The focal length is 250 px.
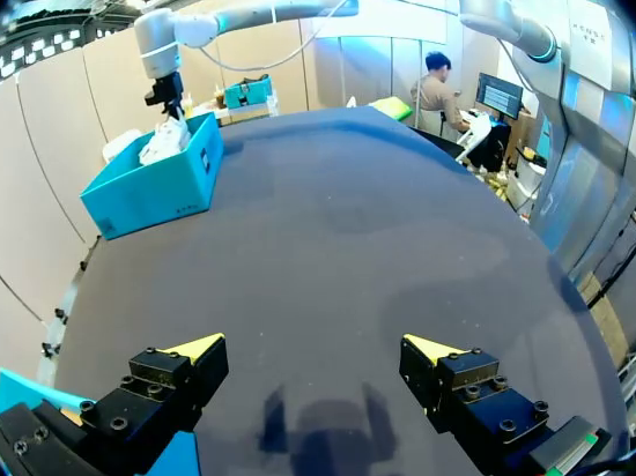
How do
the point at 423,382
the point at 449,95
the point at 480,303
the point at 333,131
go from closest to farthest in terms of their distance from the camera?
1. the point at 423,382
2. the point at 480,303
3. the point at 333,131
4. the point at 449,95

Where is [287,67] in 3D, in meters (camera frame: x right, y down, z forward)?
(-0.281, -1.602, 1.878)

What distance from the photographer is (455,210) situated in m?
0.423

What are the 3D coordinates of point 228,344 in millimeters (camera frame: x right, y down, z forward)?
(-109, 130, 264)

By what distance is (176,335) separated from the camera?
27.1 cm

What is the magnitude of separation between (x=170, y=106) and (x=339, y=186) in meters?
0.508

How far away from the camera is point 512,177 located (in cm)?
161.3

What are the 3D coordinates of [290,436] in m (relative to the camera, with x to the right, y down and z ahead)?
(-0.027, 0.198, 0.185)

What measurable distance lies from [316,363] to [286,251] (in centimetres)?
18.0

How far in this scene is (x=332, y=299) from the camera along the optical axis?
1.003ft

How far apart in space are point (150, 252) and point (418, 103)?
2037mm

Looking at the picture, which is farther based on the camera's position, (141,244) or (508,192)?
(508,192)

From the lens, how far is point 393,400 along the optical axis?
206 mm

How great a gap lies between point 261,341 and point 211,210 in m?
0.313

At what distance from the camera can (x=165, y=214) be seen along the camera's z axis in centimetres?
44.6

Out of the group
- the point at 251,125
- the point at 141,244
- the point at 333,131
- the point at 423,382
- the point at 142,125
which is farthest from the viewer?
the point at 142,125

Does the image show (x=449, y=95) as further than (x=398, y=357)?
Yes

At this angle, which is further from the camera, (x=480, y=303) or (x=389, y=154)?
(x=389, y=154)

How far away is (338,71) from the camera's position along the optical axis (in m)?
1.904

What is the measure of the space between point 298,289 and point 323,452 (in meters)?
0.208

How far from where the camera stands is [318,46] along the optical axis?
1.743 metres

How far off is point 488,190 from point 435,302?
37.3 cm

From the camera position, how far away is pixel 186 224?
445mm
